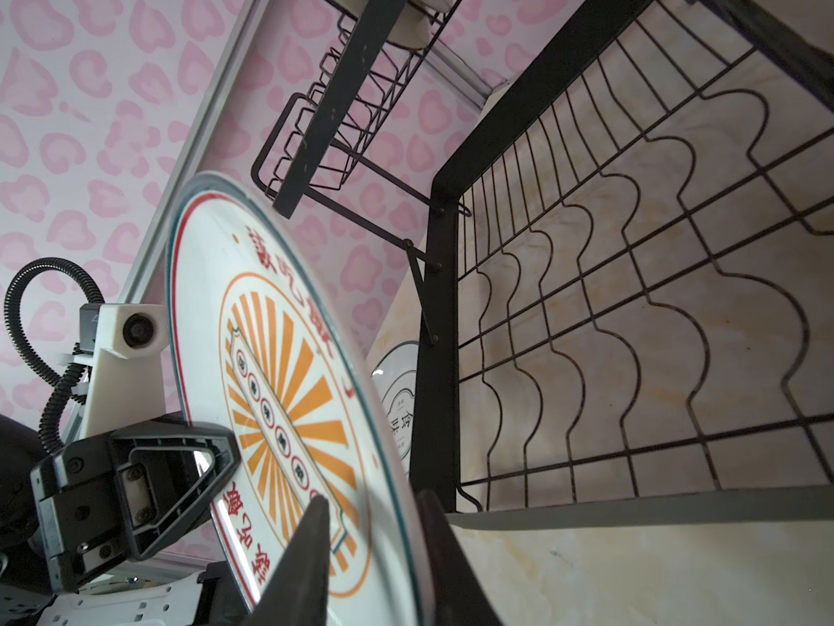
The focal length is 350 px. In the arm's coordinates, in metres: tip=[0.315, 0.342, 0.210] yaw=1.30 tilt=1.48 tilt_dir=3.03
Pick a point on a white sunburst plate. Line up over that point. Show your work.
White sunburst plate: at (271, 374)
Where the gripper would land: (363, 515)
Gap right in the image ≈ -0.016 m
Gap up in the image ≈ 0.047 m
Image right, in the arm's axes = (cos(yaw), sin(yaw)) = (cos(1.30), sin(1.30)) = (0.267, 0.964)
Image up, in the arm's axes = (-sin(yaw), cos(yaw)) = (-0.964, 0.267)
Move = gap right * image right + gap up * image up = -0.016 * (0.267, 0.964) + 0.047 * (-0.964, 0.267) = (-0.050, -0.003) m
Goal = tip + move = (0.315, 0.342) + (-0.050, -0.003) = (0.265, 0.339) m
Length of the move = sqrt((-0.050)^2 + (-0.003)^2) = 0.050 m
Lined up before moving (within 0.02 m)? 0.050 >= 0.02, so no
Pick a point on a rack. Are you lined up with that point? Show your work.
Rack: at (643, 366)
Where the gripper would land: (363, 515)
Gap right in the image ≈ 0.043 m
Gap up in the image ≈ 0.106 m
Image right, in the arm's axes = (cos(yaw), sin(yaw)) = (cos(1.30), sin(1.30)) = (0.267, 0.964)
Image up, in the arm's axes = (-sin(yaw), cos(yaw)) = (-0.964, 0.267)
Move = gap right * image right + gap up * image up = 0.043 * (0.267, 0.964) + 0.106 * (-0.964, 0.267) = (-0.091, 0.070) m
Goal = tip + move = (0.315, 0.342) + (-0.091, 0.070) = (0.224, 0.412) m
Length of the move = sqrt((-0.091)^2 + 0.070^2) = 0.115 m
Lined up (within 0.02 m)? 0.115 >= 0.02, so no
